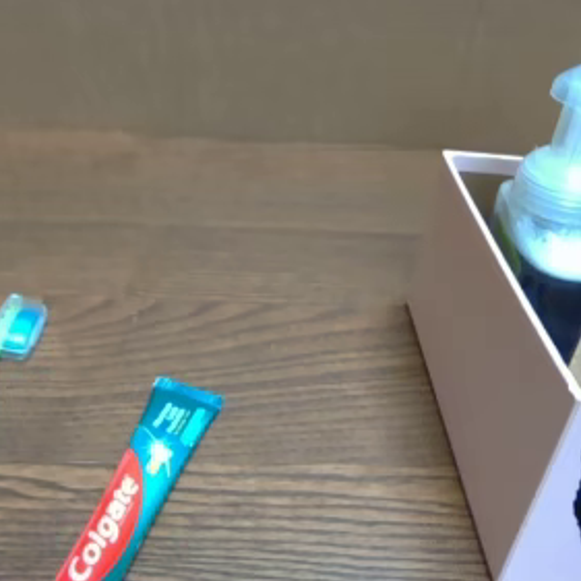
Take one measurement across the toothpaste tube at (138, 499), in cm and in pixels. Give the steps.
Actual size ≈ 2.2 cm
Edges: (109, 484), (159, 510)
Apparent size = √((159 - 109)² + (510 - 484)²) = 56 px
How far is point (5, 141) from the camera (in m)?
0.573
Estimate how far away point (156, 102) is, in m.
0.599
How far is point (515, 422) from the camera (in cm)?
24.8
